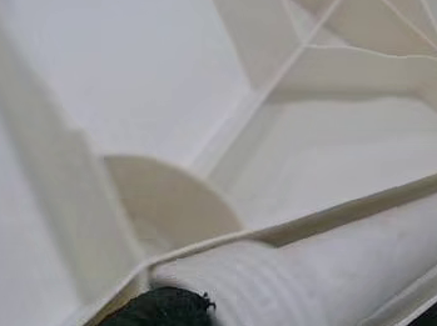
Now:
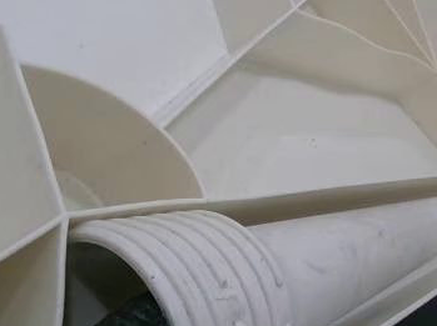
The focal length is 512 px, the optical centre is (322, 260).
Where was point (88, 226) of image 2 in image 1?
[161, 270]
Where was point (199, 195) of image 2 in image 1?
[240, 228]
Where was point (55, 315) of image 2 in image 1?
out of view
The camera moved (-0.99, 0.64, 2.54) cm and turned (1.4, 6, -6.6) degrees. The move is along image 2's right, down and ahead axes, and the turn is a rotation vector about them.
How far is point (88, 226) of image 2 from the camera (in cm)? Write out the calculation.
In image 1: (161, 270)
Lens distortion: small
With the camera's turn undone = (161, 270) rotated by (-1.4, -6, 6.6) degrees = (99, 261)
Parallax in y = 261 - 226 = 35 px
Pixels from centre = 261 - 260 = 1 px
Depth = (focal length * move down - pixels from centre * move ahead) / parallax = (512 * 0.64 - 1 * 2.54) / 35 = (327.68 - 2.54) / 35 = 325.14 / 35 = 9.3 cm
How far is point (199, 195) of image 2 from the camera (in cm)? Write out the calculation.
In image 1: (240, 228)
Lens distortion: small
With the camera's turn undone = (240, 228) rotated by (-1.4, -6, 6.6) degrees = (188, 227)
Parallax in y = 227 - 195 = 32 px
Pixels from centre = 227 - 260 = -33 px
Depth = (focal length * move down - pixels from centre * move ahead) / parallax = (512 * 0.64 - (-33) * 2.54) / 32 = (327.68 - (-83.82)) / 32 = 411.5 / 32 = 12.9 cm
